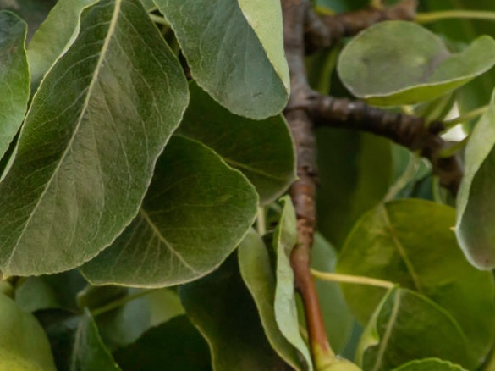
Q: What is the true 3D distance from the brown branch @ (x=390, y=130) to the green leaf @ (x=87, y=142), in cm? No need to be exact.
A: They're about 9 cm apart.
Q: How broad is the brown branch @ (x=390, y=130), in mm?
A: Best guess: 7 mm.
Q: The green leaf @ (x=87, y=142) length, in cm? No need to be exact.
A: Maybe 6 cm.
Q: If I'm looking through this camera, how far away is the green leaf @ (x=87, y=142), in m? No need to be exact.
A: About 0.44 m.
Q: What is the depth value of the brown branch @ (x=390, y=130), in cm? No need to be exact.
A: I'd estimate 50 cm.
